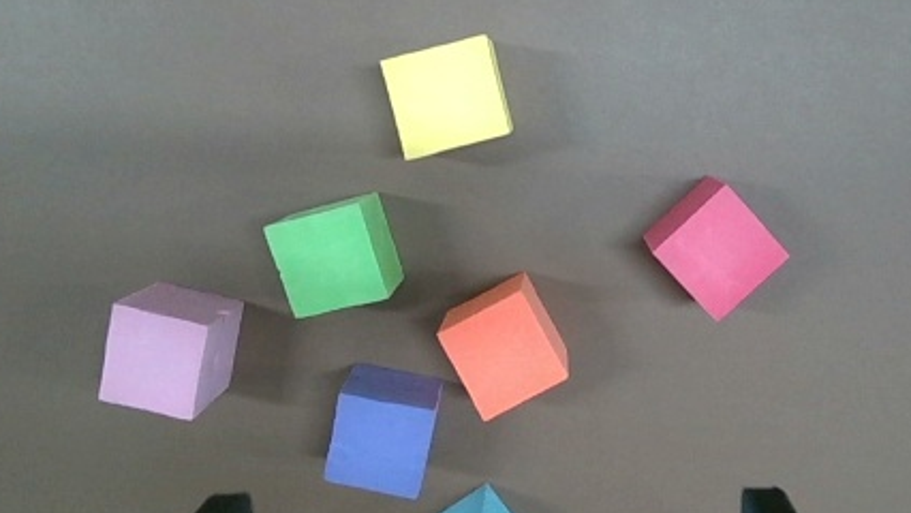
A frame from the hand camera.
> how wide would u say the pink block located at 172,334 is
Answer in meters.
0.076 meters
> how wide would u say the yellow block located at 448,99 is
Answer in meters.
0.065 meters
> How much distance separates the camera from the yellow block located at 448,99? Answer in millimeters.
482 millimeters
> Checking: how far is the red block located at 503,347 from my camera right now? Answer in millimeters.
497 millimeters
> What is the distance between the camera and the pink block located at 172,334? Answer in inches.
19.4 inches
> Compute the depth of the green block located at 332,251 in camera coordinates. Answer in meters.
0.490 meters
